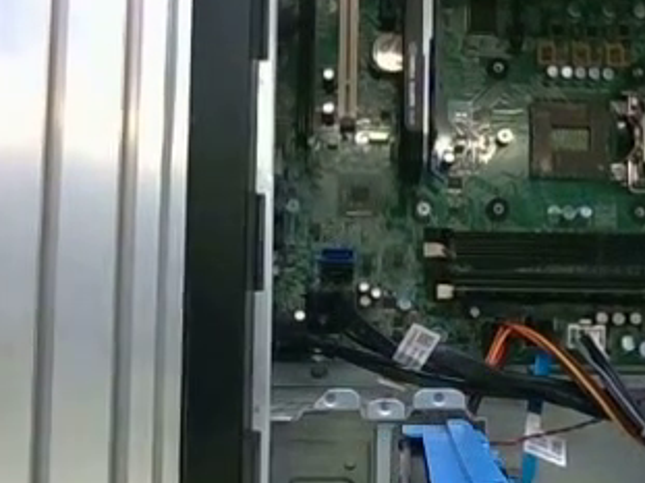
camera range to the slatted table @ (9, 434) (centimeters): 43.3
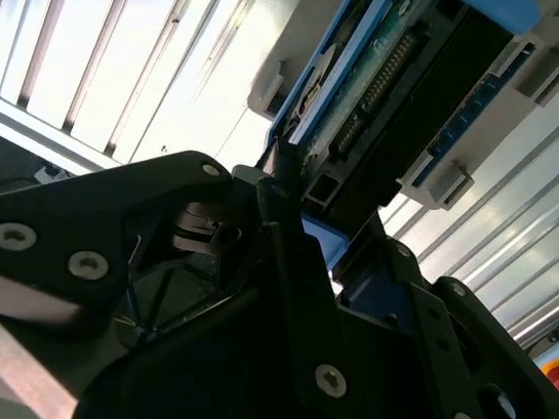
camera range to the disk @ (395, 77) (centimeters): 10.9
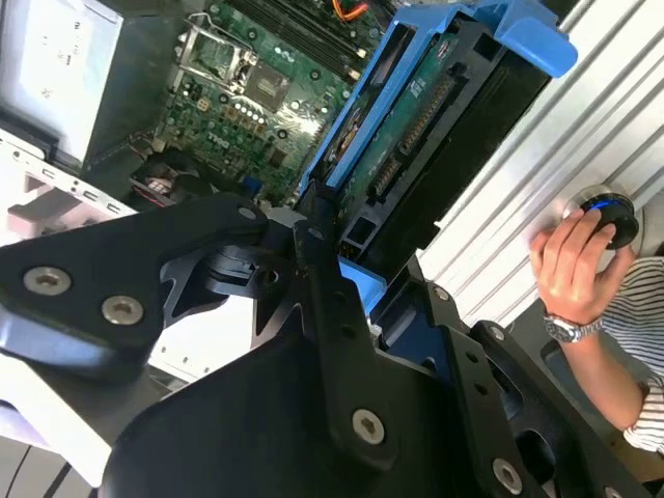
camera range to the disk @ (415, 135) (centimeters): 11.7
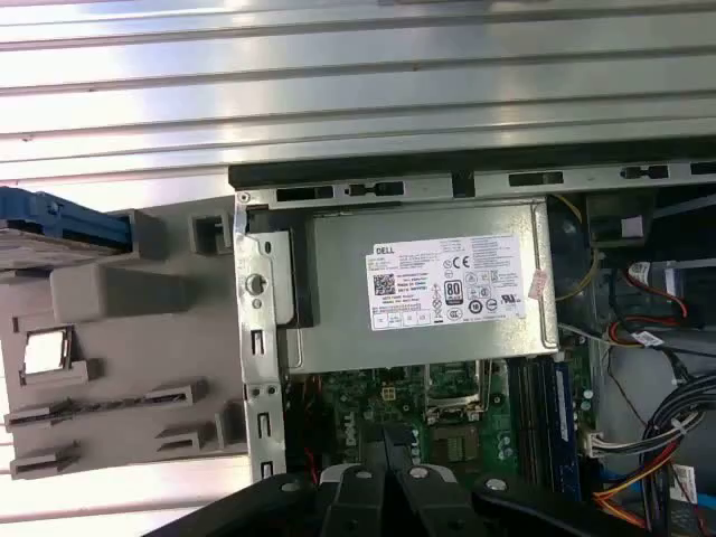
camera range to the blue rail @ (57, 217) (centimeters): 24.9
